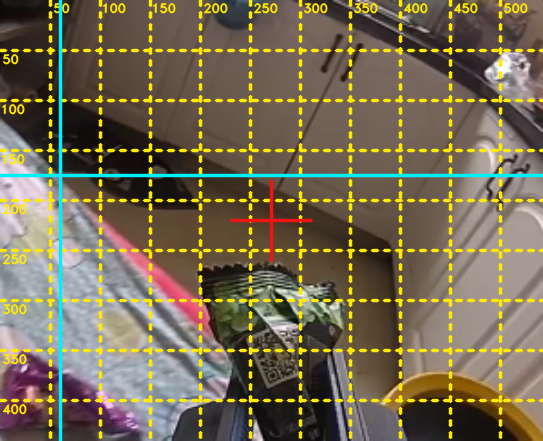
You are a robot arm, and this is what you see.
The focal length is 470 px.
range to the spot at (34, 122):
53.9 inches
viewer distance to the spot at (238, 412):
3.8 inches
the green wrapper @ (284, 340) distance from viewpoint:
4.2 inches
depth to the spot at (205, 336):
11.9 inches
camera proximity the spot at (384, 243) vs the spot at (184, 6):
the spot at (184, 6)
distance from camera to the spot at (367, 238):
62.3 inches
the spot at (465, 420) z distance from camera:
18.0 inches
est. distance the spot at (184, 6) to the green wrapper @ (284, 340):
54.4 inches
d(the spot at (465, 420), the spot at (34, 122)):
57.3 inches
